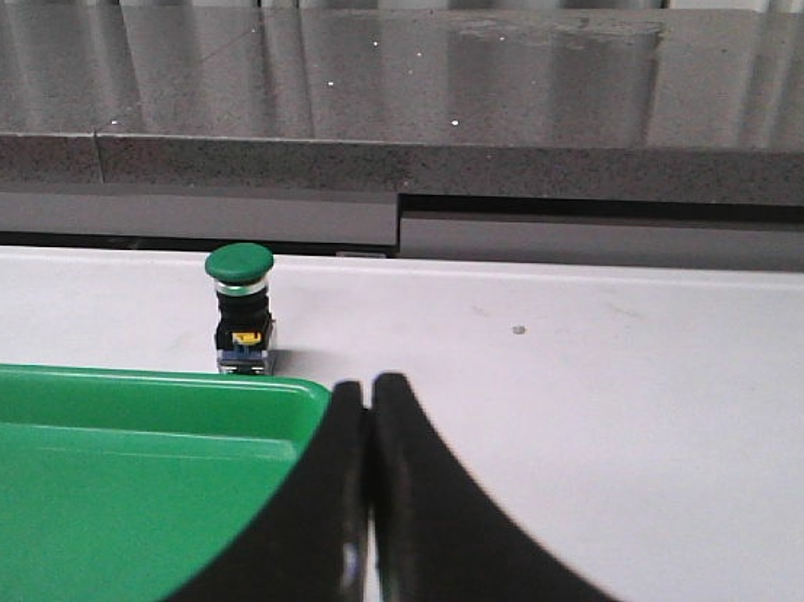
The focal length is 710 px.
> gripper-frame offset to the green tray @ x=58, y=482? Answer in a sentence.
From the current fingertip position, the green tray @ x=58, y=482 is reached by moving 15.3 cm left, 16.5 cm down and 18.8 cm forward.
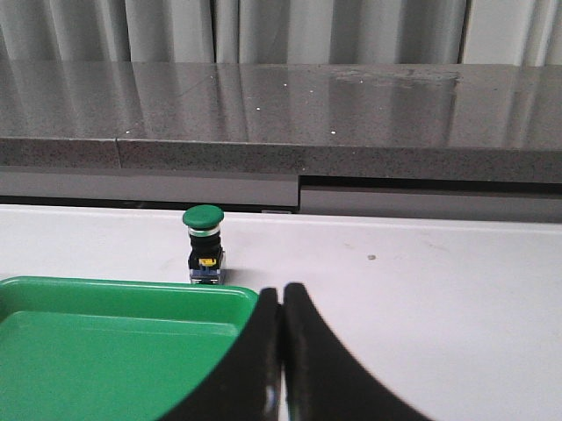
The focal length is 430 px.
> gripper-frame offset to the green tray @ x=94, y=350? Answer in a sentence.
From the current fingertip position, the green tray @ x=94, y=350 is reached by moving 15.2 cm left, 16.5 cm down and 18.7 cm forward.
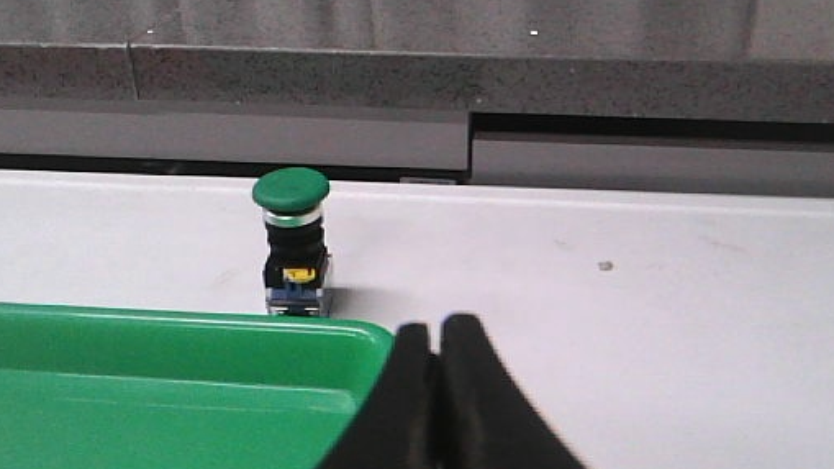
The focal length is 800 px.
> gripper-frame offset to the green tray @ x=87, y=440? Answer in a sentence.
From the current fingertip position, the green tray @ x=87, y=440 is reached by moving 15.2 cm left, 16.5 cm down and 18.7 cm forward.
